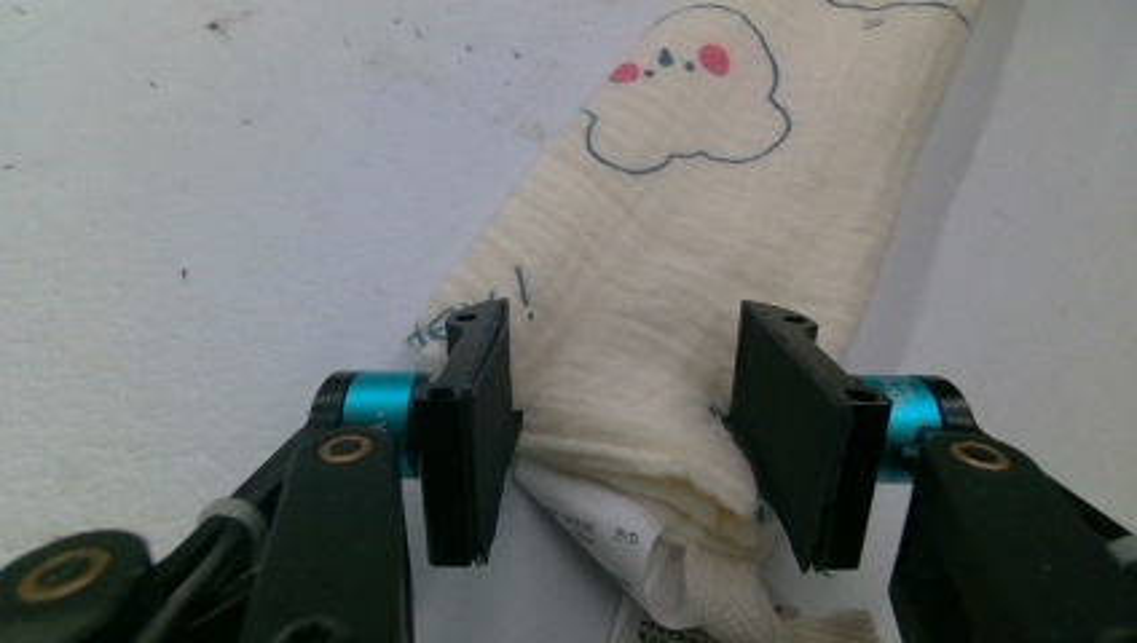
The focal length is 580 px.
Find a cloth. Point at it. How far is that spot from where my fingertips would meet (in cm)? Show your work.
Where the fingertips would meet: at (621, 354), depth ~ 11.2 cm
Cloth: at (703, 199), depth ~ 12.2 cm
Forward = object depth - fingertip depth = 12.2 - 11.2 = 1.0 cm
Right of the fingertips ~ 1.8 cm
Down from the fingertips ~ -3.2 cm
Distance = sqrt(forward**2 + right**2 + down**2) = sqrt(1.0**2 + 1.8**2 + (-3.2)**2) = 3.8 cm
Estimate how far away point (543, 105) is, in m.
0.159
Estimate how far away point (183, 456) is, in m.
0.106
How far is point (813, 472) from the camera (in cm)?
7.0
